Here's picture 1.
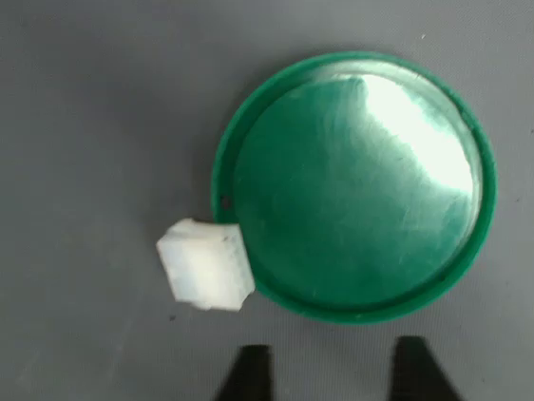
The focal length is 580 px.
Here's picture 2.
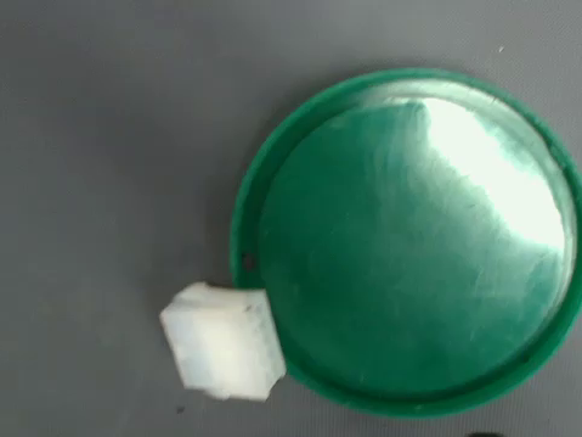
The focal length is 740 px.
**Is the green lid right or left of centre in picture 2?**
Right

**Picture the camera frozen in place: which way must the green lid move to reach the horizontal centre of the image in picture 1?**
Left

